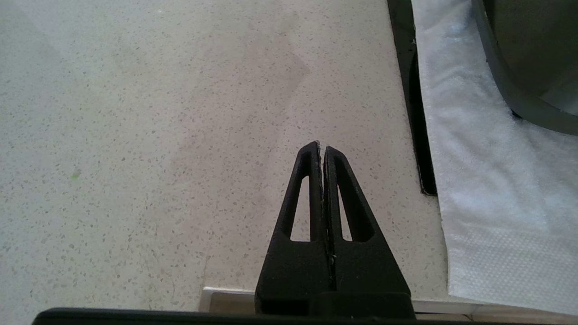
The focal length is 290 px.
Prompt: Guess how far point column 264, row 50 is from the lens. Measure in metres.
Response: about 0.411 m

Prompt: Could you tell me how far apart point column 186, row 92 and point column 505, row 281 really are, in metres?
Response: about 0.398 m

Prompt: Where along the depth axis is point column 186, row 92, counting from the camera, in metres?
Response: about 0.373 m

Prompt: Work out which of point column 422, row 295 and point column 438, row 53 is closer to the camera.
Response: point column 422, row 295

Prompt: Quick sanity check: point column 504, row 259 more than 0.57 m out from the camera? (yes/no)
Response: no

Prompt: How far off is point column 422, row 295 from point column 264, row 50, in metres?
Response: about 0.352 m

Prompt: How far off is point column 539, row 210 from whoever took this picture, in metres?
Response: about 0.290 m

